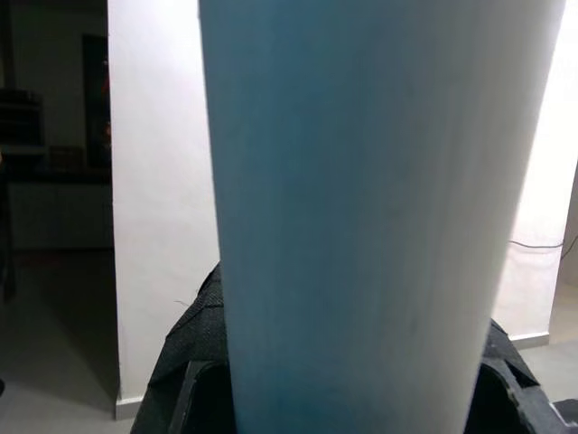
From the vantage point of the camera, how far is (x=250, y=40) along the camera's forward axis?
4.5cm

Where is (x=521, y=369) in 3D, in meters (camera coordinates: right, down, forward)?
(0.041, 0.028, 0.064)

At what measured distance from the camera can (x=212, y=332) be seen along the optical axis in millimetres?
66

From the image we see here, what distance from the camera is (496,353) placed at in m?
0.066

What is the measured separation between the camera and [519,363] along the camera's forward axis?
0.065 meters

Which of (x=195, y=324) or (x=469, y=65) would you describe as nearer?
(x=469, y=65)

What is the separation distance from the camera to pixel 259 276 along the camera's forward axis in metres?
0.054

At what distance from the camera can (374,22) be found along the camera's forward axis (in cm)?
4.1

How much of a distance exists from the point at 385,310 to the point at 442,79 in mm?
31

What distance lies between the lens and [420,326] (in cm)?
5.3

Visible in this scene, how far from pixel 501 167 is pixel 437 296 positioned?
19mm

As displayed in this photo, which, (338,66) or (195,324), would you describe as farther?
(195,324)

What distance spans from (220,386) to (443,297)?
0.039 metres

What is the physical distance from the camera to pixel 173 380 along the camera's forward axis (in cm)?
6.0

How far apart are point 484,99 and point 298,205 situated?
26 millimetres

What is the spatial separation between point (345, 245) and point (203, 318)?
0.035 metres

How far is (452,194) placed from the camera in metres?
0.047

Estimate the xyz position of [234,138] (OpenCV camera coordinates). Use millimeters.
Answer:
(-8, -10, 50)

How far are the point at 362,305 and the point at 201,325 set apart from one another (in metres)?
0.032

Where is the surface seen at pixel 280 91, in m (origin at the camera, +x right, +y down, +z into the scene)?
(-0.001, -0.014, 0.044)
